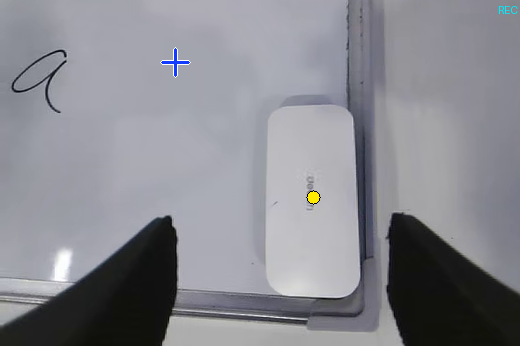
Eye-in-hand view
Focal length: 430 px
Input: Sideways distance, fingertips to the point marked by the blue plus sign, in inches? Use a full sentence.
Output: The arm's lateral step to align the jaws with the point marked by the blue plus sign is 3.2 inches left.
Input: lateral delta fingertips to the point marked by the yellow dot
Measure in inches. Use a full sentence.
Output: The arm's lateral step to align the jaws with the point marked by the yellow dot is 1.0 inches right.
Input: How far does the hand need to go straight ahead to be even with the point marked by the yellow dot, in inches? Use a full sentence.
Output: For the fingertips to be even with the point marked by the yellow dot, the arm must advance 5.8 inches.
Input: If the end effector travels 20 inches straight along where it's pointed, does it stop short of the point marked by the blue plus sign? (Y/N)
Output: N.
